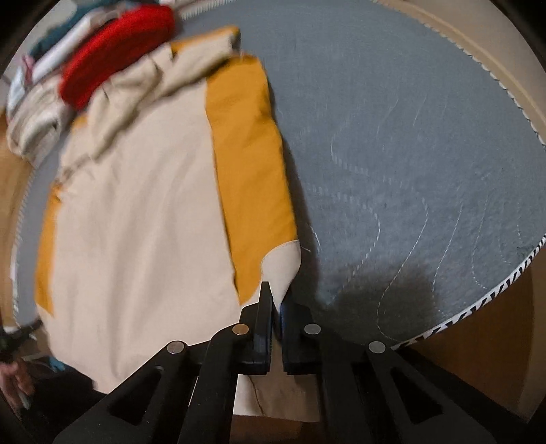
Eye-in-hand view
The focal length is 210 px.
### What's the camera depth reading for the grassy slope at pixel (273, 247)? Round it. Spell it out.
no grassy slope in view

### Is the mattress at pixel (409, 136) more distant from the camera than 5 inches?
yes

